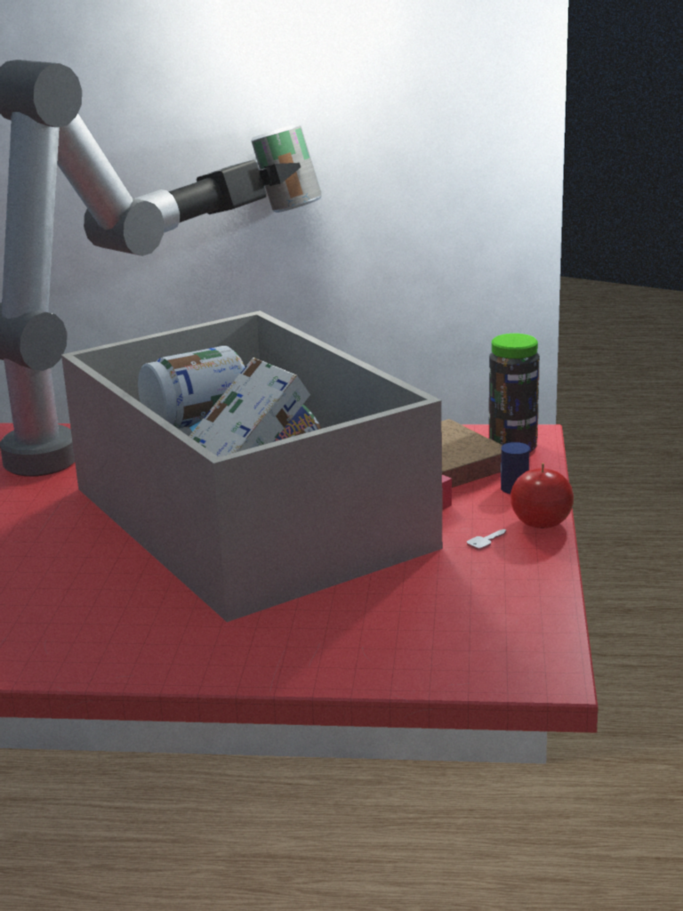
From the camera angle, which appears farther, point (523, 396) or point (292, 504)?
point (523, 396)

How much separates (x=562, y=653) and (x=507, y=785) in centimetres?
111.1

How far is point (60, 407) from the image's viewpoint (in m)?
2.161

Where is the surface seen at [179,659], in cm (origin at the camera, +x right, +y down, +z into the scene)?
(-15.1, 19.0, 126.7)

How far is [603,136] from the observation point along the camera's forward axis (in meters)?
4.737

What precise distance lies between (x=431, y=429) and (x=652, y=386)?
2.704 meters

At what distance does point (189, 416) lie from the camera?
4.783 ft

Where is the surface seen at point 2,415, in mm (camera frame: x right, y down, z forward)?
(-543, -65, 2176)

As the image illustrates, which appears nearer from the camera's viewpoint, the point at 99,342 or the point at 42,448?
the point at 42,448

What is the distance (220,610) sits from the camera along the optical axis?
1334mm

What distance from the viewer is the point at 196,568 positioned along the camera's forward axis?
53.58 inches

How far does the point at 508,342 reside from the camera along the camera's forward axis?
1.620 meters

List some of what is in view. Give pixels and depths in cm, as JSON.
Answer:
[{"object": "box", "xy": [251, 409], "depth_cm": 135.9}, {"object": "jar", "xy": [188, 383], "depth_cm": 144.5}]

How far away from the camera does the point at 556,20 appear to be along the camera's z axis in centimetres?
185.2

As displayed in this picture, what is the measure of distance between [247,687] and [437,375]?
3.104 feet

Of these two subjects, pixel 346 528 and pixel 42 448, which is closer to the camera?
pixel 346 528

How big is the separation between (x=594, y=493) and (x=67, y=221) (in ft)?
5.592

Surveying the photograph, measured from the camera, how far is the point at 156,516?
1421 mm
